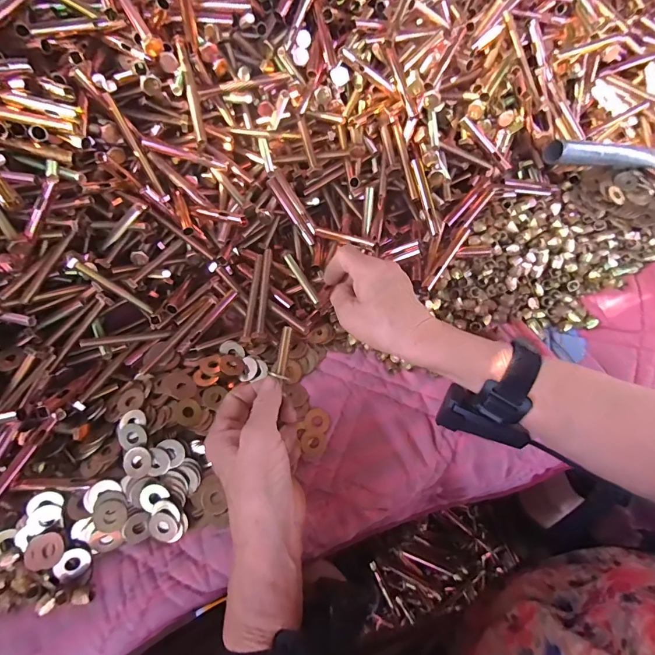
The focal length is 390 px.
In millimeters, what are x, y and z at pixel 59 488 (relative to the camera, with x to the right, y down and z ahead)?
(-219, 131, 316)

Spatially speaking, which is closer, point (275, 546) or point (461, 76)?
point (275, 546)

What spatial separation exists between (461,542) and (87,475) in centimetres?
61.1

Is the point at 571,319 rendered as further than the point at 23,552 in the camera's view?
Yes

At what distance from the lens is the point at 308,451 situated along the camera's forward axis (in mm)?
354

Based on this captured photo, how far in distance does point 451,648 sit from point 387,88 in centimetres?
56.0

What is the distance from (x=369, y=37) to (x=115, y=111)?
275 millimetres

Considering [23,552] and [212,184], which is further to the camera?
[212,184]

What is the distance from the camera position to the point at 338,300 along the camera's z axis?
358 millimetres

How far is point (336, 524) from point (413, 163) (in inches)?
14.33

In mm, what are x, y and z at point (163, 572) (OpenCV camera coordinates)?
(-131, 196, 309)

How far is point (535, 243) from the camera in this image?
421mm

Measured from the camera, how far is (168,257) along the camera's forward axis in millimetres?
423

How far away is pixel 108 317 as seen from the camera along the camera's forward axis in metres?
0.435

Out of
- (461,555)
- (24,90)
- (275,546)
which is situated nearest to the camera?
(275,546)

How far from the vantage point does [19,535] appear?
1.006 ft

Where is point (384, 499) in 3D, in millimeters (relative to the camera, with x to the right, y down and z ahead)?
(52, 157, 352)

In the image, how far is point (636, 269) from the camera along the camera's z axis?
1.421 ft

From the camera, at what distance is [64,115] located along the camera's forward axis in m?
0.325

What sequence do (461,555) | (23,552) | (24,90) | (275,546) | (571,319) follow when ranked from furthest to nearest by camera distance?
1. (461,555)
2. (571,319)
3. (24,90)
4. (23,552)
5. (275,546)

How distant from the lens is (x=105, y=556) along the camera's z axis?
0.317m

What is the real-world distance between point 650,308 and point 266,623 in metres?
0.455

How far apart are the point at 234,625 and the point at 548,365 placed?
278 mm
